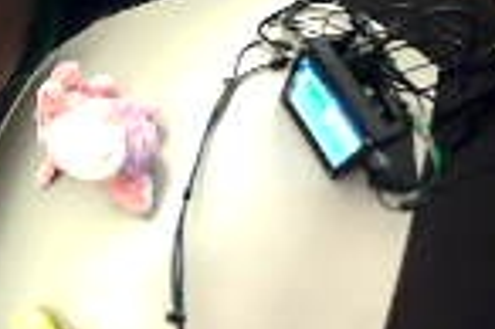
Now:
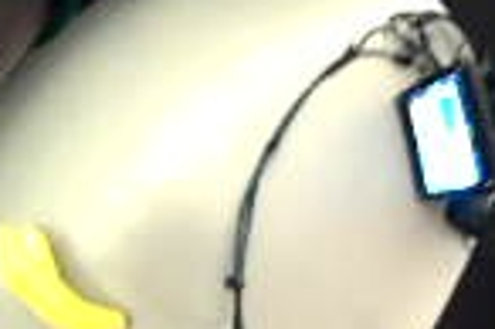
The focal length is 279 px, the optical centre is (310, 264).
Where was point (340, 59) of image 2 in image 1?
[224, 93]
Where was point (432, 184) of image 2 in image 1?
[334, 161]
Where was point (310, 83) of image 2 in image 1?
[205, 130]
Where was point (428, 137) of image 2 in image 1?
[314, 121]
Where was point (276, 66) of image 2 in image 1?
[173, 120]
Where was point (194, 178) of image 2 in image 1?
[136, 233]
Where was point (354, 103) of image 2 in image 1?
[248, 123]
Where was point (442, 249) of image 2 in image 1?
[378, 219]
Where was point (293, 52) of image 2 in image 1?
[185, 102]
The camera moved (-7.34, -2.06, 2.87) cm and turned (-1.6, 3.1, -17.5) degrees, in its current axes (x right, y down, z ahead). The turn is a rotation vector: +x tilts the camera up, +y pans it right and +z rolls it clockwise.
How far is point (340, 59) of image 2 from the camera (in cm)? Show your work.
Match in image 1: (224, 93)
Lens distortion: too large to triangulate
Depth ≈ 22.7 cm
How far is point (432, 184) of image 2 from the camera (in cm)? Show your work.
Match in image 1: (334, 161)
Lens distortion: too large to triangulate
Depth ≈ 24.8 cm
